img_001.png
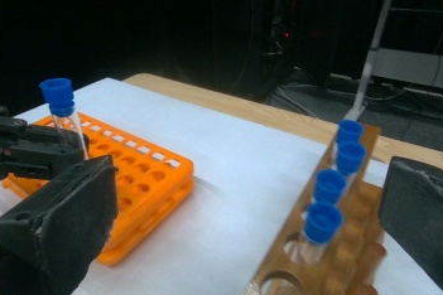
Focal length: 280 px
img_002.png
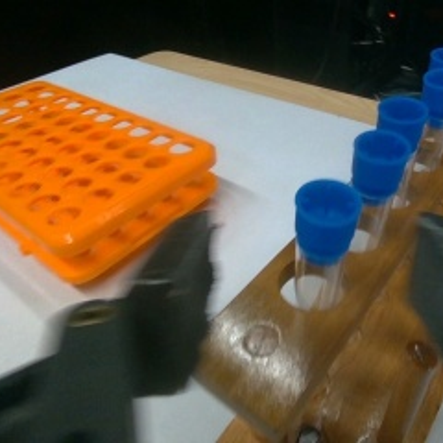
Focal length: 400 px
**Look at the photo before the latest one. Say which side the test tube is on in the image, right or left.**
left

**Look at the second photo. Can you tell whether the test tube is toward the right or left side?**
right

